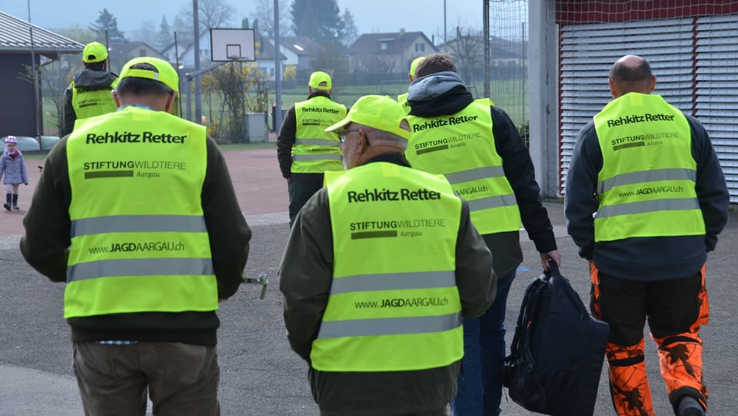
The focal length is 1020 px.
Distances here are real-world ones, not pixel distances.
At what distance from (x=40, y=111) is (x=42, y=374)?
32.3 m

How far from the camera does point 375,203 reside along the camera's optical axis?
3316 millimetres

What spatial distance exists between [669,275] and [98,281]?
281cm

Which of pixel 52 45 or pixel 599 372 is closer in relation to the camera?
pixel 599 372

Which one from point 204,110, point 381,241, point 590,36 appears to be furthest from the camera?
point 204,110

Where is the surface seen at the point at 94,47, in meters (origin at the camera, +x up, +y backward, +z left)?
(1.38, -8.71, 2.35)

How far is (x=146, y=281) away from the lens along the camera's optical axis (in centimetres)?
343

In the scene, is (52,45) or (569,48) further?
(52,45)

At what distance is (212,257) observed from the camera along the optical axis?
359 centimetres

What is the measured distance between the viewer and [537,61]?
15.6m

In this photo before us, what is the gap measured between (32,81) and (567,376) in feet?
116

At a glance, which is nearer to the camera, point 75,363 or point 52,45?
point 75,363

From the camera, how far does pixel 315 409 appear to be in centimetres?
573

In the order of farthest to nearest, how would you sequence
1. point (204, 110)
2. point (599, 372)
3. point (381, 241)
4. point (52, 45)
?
point (204, 110) → point (52, 45) → point (599, 372) → point (381, 241)

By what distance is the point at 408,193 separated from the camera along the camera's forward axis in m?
3.38

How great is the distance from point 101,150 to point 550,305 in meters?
2.40

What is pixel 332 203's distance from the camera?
10.9ft

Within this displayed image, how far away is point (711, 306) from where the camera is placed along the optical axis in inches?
327

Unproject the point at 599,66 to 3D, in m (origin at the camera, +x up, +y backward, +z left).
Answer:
(2.11, -15.16, -3.44)

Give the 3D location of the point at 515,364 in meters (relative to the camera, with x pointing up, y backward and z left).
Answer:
(-0.77, -5.00, -0.72)

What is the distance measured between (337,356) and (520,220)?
2.09 meters

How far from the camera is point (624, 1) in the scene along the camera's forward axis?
14922 millimetres

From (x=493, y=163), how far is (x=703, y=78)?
10.1 m
